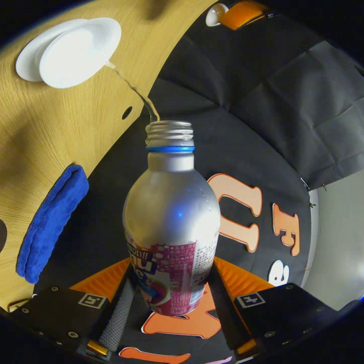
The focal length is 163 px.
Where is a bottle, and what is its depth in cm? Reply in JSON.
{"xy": [172, 222], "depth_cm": 8.0}
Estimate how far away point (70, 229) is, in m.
0.397
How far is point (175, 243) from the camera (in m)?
0.081
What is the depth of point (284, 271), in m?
0.582
